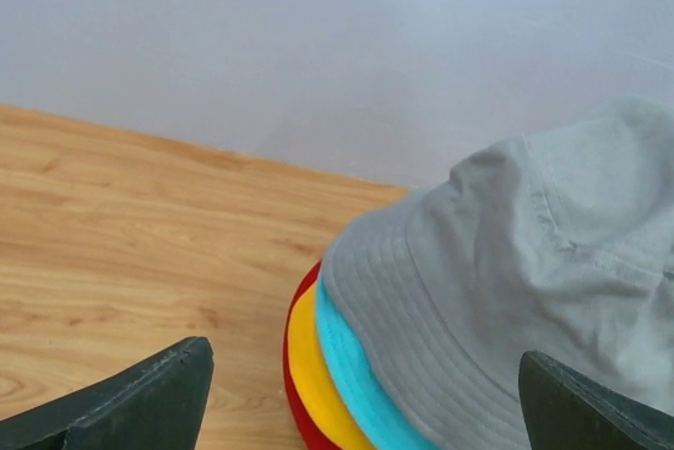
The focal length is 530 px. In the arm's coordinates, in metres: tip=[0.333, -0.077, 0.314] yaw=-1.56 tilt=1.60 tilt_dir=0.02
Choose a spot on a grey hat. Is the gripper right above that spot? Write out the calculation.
Grey hat: pixel (586, 250)
Going straight down, the gripper lands: below the picture
Gap right in the picture ≈ 0.091 m
Gap up in the picture ≈ 0.071 m
Picture right, in the arm's axes = (cos(yaw), sin(yaw)) = (cos(-1.56), sin(-1.56)) = (0.011, -1.000)
Picture up, in the arm's axes = (-sin(yaw), cos(yaw)) = (1.000, 0.011)
Move = gap right × picture right + gap up × picture up = 0.091 × (0.011, -1.000) + 0.071 × (1.000, 0.011) = (0.072, -0.090) m
Target = tip + move = (0.333, -0.077) + (0.072, -0.090) = (0.405, -0.167) m
Distance to move = √(0.072² + (-0.090)²) = 0.115 m
Lined up (within 0.02 m)? 0.115 ≥ 0.02, so no
